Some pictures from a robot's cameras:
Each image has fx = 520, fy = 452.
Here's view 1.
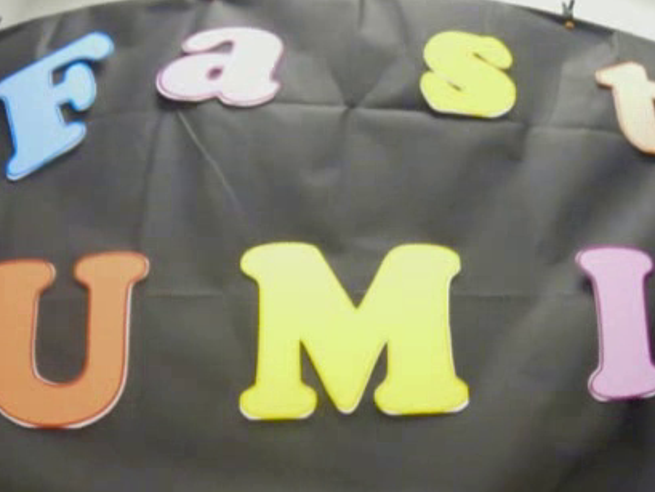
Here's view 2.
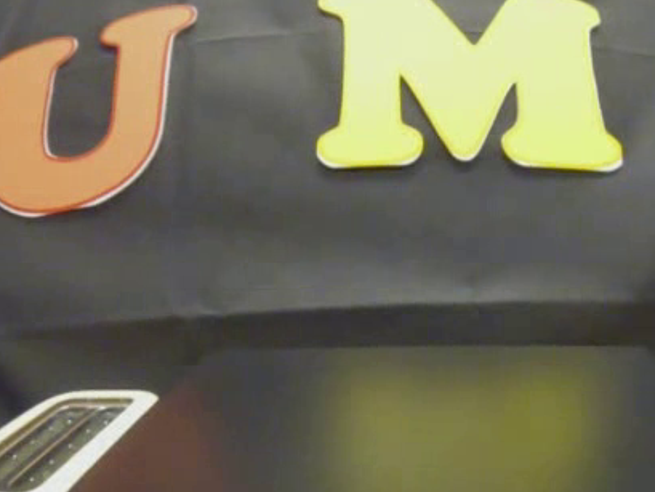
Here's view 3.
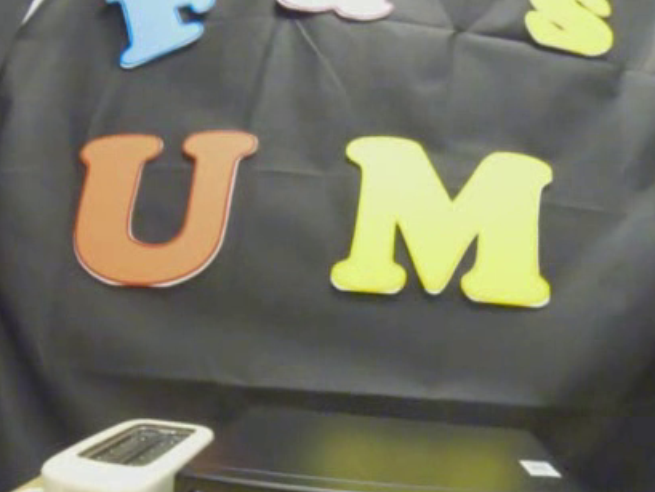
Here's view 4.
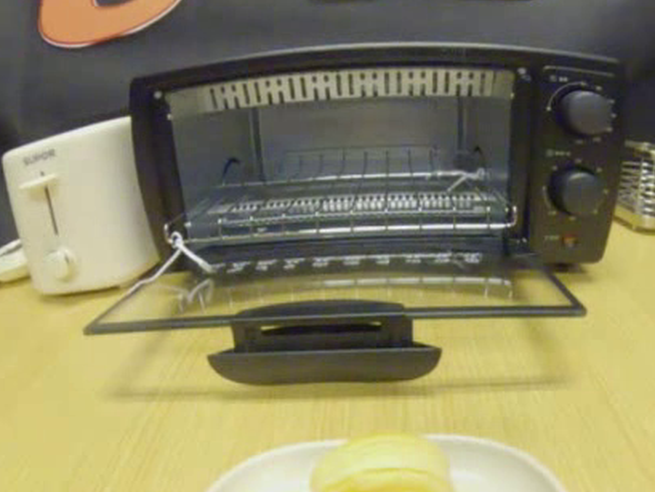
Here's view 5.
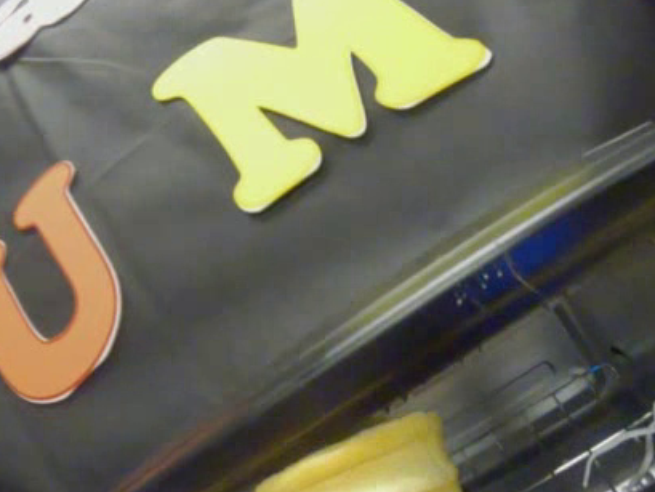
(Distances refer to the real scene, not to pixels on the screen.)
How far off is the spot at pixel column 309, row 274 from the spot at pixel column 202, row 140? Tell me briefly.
roughly 0.245 metres
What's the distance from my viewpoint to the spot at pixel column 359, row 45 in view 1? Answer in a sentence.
Its depth is about 1.043 metres.
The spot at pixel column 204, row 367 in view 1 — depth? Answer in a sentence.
The depth is 0.743 metres.
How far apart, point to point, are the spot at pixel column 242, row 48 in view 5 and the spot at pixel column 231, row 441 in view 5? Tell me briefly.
About 0.657 metres, straight-line.
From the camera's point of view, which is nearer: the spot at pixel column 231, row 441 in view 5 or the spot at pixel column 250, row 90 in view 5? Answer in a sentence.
The spot at pixel column 231, row 441 in view 5 is closest.
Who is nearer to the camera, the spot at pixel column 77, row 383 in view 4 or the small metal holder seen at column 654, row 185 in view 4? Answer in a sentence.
The spot at pixel column 77, row 383 in view 4 is closer to the camera.
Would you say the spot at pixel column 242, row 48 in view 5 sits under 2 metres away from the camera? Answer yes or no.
Yes.
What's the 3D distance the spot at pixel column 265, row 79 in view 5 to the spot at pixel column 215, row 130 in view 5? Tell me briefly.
About 0.093 metres, straight-line.
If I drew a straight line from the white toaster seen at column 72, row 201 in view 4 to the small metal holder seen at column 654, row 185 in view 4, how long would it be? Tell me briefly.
Close to 0.519 metres.
